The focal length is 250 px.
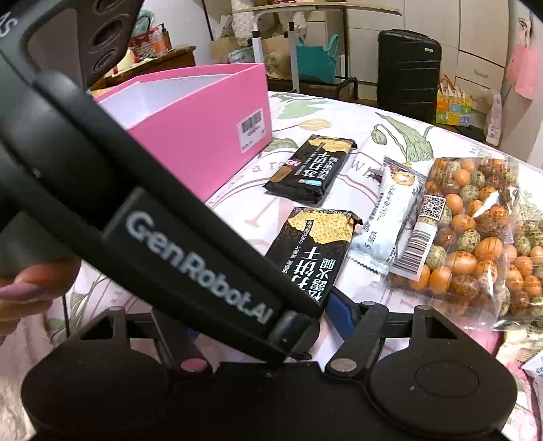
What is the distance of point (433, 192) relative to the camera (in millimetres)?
164

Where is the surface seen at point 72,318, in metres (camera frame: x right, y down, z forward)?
(-0.181, 0.076, 0.172)

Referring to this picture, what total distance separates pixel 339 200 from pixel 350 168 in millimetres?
53

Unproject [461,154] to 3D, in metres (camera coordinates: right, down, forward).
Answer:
(0.257, -0.109, 0.255)

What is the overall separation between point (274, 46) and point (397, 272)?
1.456 meters

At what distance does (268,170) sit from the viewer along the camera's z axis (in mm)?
267

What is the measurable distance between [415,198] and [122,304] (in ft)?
0.822

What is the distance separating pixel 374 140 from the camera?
0.286m

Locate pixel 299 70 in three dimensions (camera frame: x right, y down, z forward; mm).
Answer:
(161, -884, 1147)

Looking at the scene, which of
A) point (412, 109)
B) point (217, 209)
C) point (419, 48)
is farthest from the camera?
point (412, 109)

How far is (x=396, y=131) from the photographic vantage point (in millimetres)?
302

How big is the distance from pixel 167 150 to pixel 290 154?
149 mm

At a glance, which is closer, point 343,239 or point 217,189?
point 343,239

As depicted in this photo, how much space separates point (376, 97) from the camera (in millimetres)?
1343

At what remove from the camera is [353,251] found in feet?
0.609

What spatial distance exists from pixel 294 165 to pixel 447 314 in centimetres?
19.6

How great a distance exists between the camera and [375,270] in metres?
0.172

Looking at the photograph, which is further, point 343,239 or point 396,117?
point 396,117

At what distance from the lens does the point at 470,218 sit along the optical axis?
5.36 inches

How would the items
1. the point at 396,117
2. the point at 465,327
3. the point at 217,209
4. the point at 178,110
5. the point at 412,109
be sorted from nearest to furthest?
the point at 465,327
the point at 178,110
the point at 217,209
the point at 396,117
the point at 412,109

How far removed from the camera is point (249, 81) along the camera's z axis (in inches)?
9.07

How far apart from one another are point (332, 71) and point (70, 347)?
1.571m
